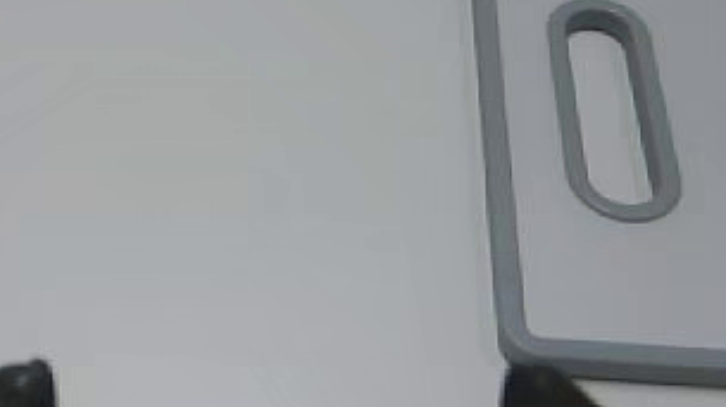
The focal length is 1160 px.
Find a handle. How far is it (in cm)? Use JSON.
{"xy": [589, 15], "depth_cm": 47.5}
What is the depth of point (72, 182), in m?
0.428
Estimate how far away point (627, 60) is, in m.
0.463
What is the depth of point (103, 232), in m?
0.413
